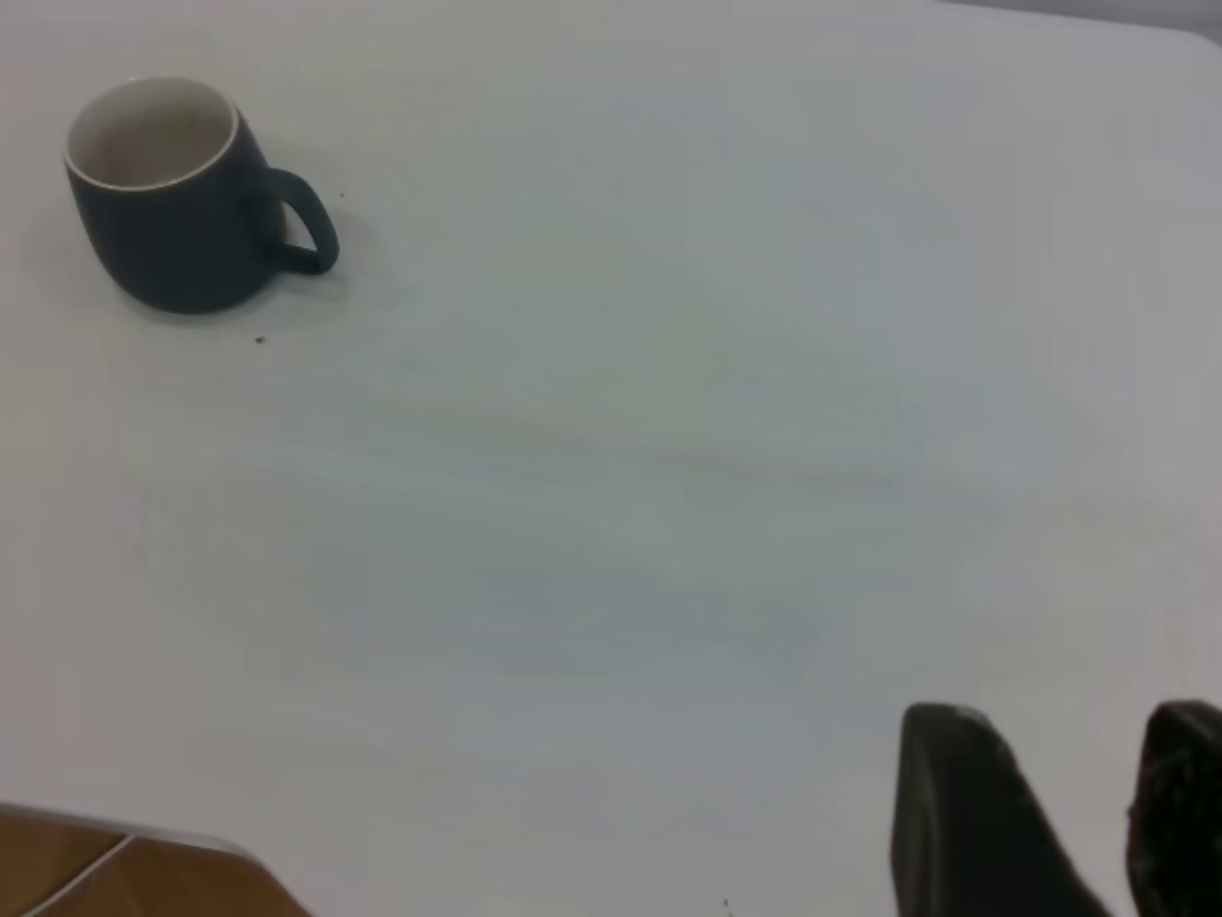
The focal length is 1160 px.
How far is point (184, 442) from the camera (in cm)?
54.3
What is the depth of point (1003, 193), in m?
0.622
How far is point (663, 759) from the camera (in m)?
0.466
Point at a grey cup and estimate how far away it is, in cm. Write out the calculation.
Pixel: (174, 213)
Endpoints: (87, 229), (266, 162)
Size in the image = sqrt((266 - 87)^2 + (229 - 162)^2) = 191 px
Physical size: about 8.7 cm
Distance = focal length * physical size / size in the image = 1160 * 8.7 / 191 = 52.8 cm
